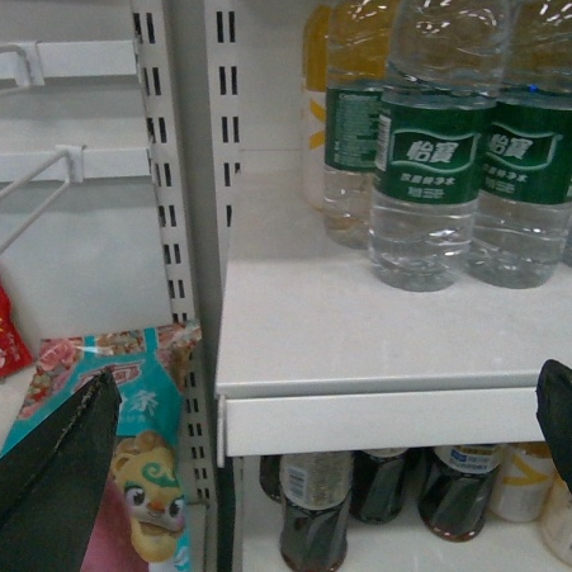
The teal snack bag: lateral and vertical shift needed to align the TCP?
Translate 116 millimetres to the left and 305 millimetres down.
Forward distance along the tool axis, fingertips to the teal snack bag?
It's 169 millimetres.
